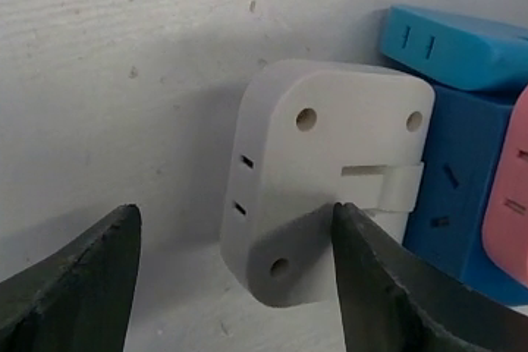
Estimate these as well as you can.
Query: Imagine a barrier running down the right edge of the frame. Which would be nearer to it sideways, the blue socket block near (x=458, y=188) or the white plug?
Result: the blue socket block
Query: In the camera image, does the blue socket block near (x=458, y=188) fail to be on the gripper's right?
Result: no
